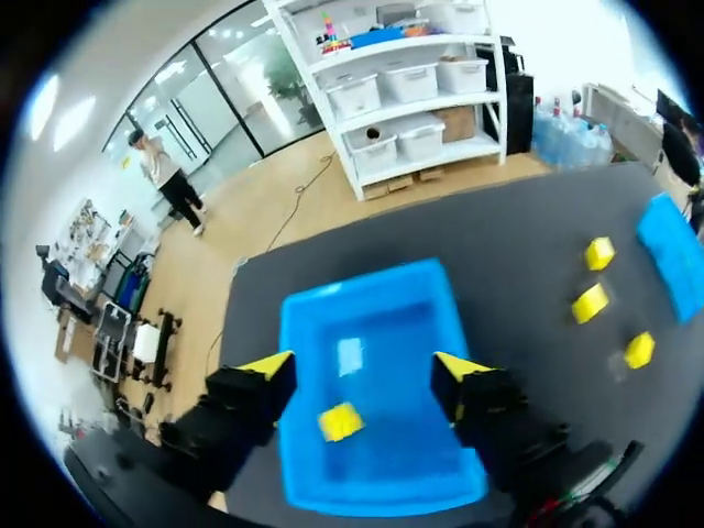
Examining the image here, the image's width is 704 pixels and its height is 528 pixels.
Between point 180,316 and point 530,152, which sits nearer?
point 530,152

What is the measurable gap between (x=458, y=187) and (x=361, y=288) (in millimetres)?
1400

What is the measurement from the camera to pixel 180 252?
6.773 feet

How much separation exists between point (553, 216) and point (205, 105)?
11.289 ft

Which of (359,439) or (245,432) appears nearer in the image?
(245,432)

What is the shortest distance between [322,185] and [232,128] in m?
1.855

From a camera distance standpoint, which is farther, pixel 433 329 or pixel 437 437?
pixel 433 329

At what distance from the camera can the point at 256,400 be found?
2.61 inches

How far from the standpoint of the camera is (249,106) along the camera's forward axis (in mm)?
2098

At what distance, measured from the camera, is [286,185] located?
1.982 meters

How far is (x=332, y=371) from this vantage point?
256 mm

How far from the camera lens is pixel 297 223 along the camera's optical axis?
1.611m

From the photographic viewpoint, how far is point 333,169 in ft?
6.125

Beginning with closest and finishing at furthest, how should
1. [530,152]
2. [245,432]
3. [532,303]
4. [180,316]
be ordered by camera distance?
1. [245,432]
2. [532,303]
3. [530,152]
4. [180,316]

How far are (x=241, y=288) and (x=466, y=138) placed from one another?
1666 millimetres

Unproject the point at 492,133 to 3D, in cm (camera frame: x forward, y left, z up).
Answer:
(134.3, -98.7, 103.2)

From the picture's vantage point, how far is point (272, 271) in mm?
372

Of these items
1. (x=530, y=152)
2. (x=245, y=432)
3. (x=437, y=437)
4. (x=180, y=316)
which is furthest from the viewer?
(x=180, y=316)

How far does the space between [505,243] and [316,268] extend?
11.02 inches

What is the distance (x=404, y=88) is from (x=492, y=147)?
0.759 meters

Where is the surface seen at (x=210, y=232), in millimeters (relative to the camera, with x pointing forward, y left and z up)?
(2018, 1583, 378)

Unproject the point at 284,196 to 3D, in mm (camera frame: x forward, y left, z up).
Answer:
(1881, 687, 636)

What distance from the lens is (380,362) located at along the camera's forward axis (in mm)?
248
